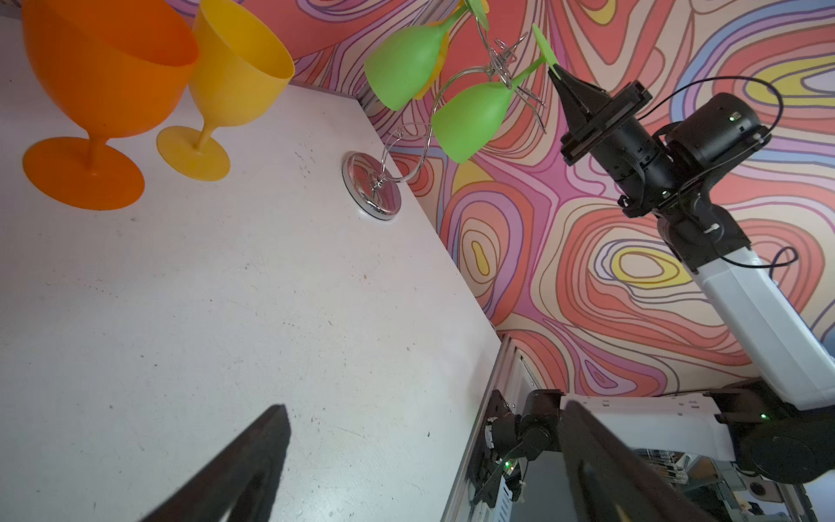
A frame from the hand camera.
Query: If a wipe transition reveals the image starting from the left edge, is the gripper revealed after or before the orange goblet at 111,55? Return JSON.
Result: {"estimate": "after"}
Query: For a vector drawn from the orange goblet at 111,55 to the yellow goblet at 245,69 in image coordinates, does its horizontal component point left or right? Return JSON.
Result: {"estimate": "right"}
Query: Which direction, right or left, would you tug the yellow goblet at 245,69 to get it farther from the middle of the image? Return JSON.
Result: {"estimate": "left"}
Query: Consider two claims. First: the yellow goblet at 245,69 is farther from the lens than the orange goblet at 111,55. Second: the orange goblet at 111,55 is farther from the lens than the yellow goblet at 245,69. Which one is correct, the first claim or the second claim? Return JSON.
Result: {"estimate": "the first claim"}
